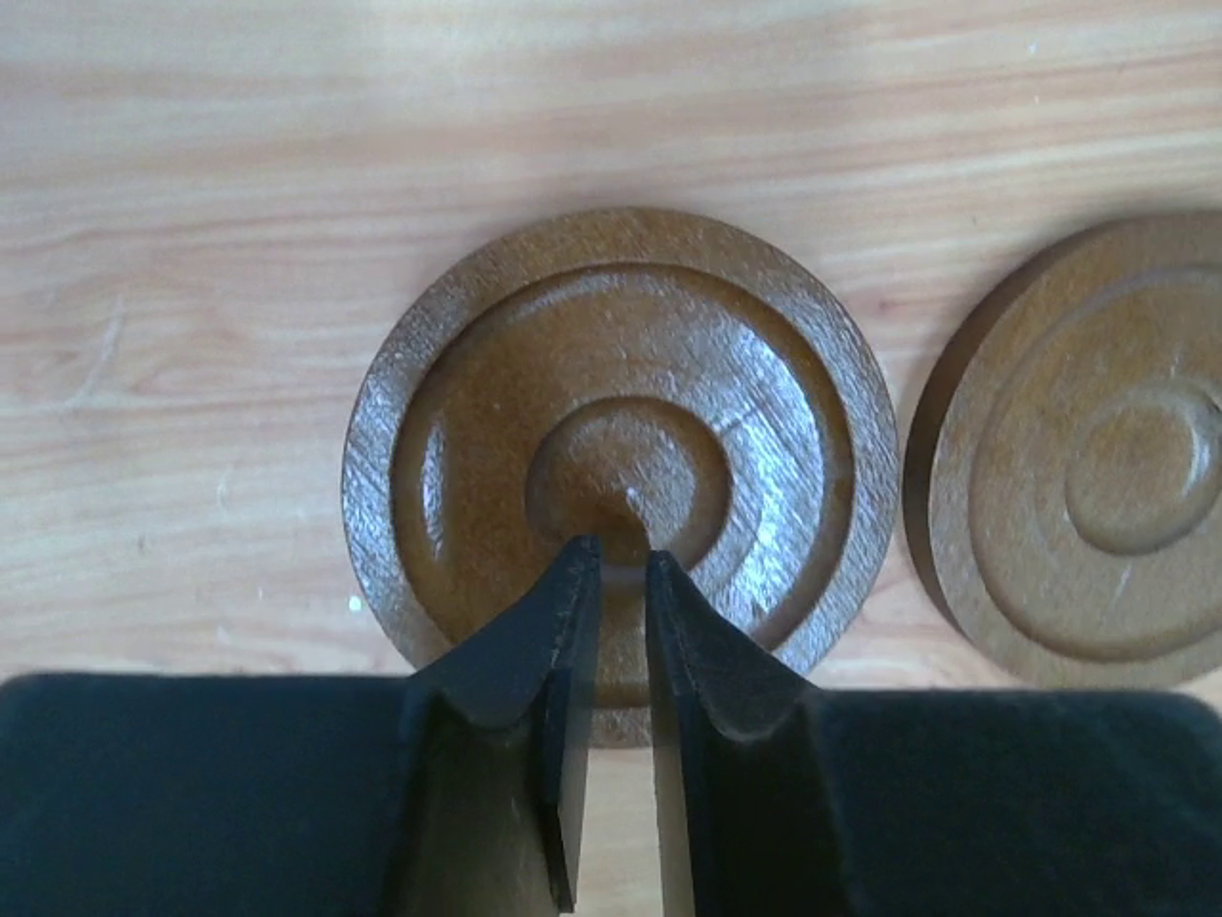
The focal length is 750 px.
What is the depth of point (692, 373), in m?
0.145
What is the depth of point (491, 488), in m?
0.145
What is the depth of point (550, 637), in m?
0.094
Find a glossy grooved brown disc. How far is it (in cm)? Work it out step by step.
Pixel: (638, 381)
Edges: (375, 361), (874, 573)
Size in pixels = √((874 - 375)² + (573 - 361)²) = 542 px
Real size ≈ 10.9 cm
Depth = focal length · real size / size in pixels = 750 · 10.9 / 542 = 15.1 cm
